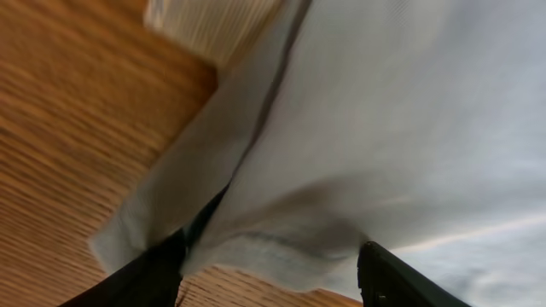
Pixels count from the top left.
Question: How much deeper does the spot at 292,230 sit in the image than the spot at 355,20, in m? No need to be exact. Leave out the unit.
Answer: 0.02

Question: How far does the spot at 349,176 sit from the spot at 130,289, in m? No need to be exact. Leave out the unit.
Answer: 0.08

Question: Does the camera see the spot at 396,237 at a greater distance than the spot at 130,289?
Answer: Yes.

Question: What's the distance to the spot at 307,127 from the camera position, in m? No need to be exact. Leave out the unit.
Answer: 0.10

Question: Range to the spot at 349,176, in m? No need to be exact. Leave out the unit.
Answer: 0.10

Question: Need depth of the spot at 39,40 from the camera. Measure in m. No need to be exact. Leave out the unit.
Answer: 0.09

